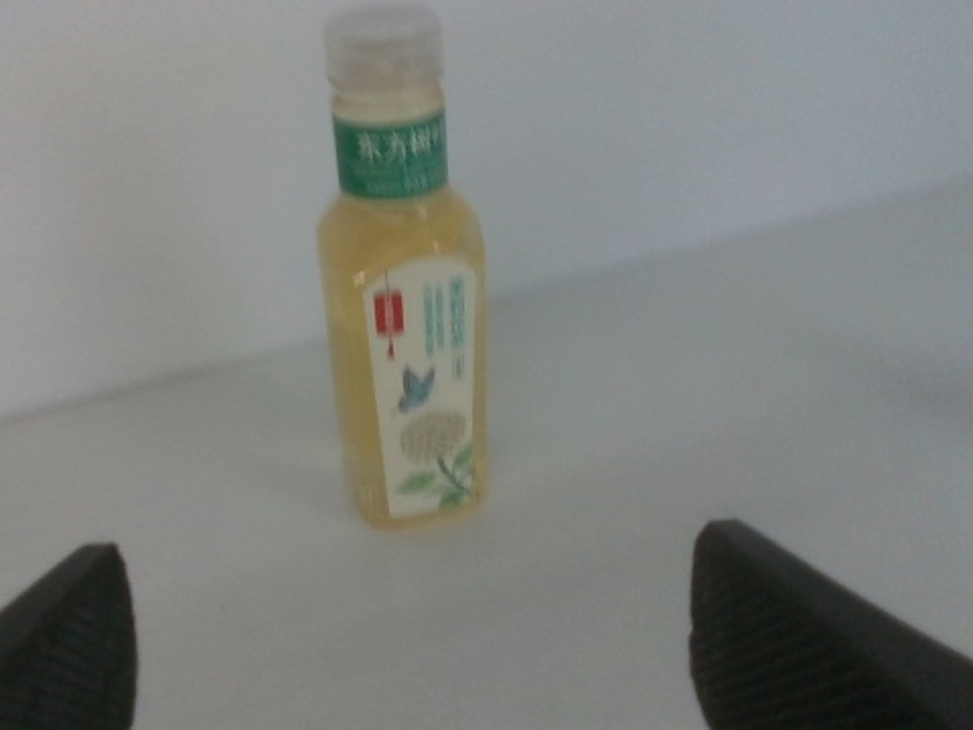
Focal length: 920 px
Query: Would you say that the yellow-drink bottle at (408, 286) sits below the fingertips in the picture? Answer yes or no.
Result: No.
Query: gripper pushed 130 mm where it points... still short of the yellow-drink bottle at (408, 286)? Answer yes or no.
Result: Yes.
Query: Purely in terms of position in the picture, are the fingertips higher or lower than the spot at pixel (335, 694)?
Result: Higher.
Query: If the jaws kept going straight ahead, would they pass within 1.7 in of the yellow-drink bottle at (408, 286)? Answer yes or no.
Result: Yes.
